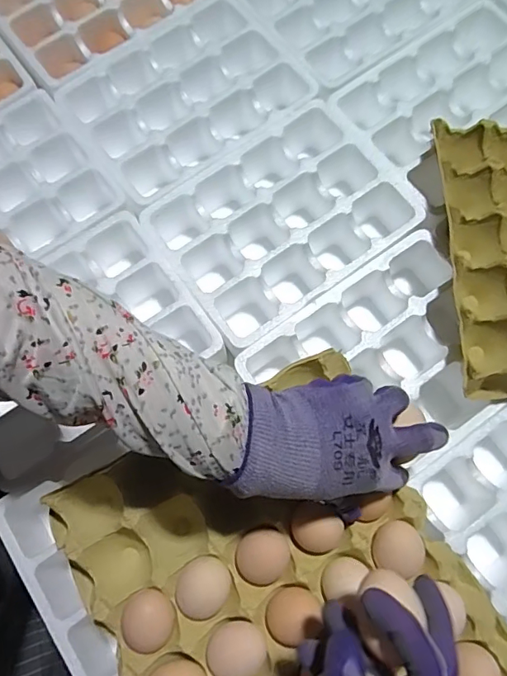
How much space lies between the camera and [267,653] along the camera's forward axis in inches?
13.84

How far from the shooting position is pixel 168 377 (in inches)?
11.03

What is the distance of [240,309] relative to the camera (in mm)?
546

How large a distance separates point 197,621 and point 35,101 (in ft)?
1.816

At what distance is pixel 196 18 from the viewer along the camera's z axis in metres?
0.588

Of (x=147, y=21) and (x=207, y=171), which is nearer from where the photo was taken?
(x=207, y=171)

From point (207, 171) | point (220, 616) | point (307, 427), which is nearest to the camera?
point (307, 427)

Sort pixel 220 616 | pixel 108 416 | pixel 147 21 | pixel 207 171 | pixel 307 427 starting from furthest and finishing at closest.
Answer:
1. pixel 147 21
2. pixel 207 171
3. pixel 220 616
4. pixel 307 427
5. pixel 108 416

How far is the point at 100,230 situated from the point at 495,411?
42.7 cm

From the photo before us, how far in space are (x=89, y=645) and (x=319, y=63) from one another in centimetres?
63.7

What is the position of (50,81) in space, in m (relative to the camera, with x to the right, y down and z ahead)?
(-0.223, -0.282, 0.555)

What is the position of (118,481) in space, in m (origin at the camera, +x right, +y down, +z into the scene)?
(-0.109, 0.117, 0.391)

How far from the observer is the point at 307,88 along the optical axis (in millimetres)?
549

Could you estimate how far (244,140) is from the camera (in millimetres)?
540

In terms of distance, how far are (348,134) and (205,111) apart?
15.9 cm

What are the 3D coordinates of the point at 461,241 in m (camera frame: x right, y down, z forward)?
(0.203, -0.093, 0.477)

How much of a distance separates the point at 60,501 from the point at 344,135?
455 millimetres

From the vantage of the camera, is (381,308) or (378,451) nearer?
(378,451)

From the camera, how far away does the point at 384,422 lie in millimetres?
321

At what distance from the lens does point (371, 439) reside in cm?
31.4

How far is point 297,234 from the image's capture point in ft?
1.642

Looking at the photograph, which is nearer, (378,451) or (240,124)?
(378,451)

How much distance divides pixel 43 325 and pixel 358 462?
205mm
